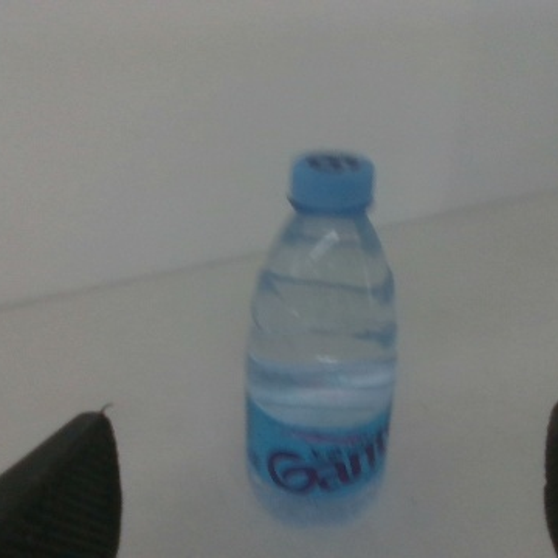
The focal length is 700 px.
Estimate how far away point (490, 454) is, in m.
0.356
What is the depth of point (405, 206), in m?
0.600
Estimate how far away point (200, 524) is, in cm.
30.9
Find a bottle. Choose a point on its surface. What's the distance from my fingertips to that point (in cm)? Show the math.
Where the fingertips would meet: pixel (335, 451), depth ~ 11.9 cm
Bottle: pixel (321, 346), depth ~ 26.2 cm
Forward = object depth - fingertip depth = 26.2 - 11.9 = 14.3 cm
Right of the fingertips ~ -0.1 cm
Down from the fingertips ~ -0.5 cm
Straight-line distance = sqrt(forward**2 + right**2 + down**2) = sqrt(14.3**2 + (-0.1)**2 + (-0.5)**2) = 14.3 cm
